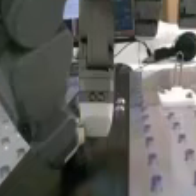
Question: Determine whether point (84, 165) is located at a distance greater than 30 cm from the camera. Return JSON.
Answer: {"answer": false}

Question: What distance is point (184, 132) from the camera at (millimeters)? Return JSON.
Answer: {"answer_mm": 181}

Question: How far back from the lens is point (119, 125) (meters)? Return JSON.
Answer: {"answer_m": 0.192}

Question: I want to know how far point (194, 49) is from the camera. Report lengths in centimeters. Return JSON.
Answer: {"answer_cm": 99.2}

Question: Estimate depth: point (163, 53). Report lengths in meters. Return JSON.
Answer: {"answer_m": 1.054}

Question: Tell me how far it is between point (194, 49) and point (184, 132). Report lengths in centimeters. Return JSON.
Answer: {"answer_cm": 90.1}

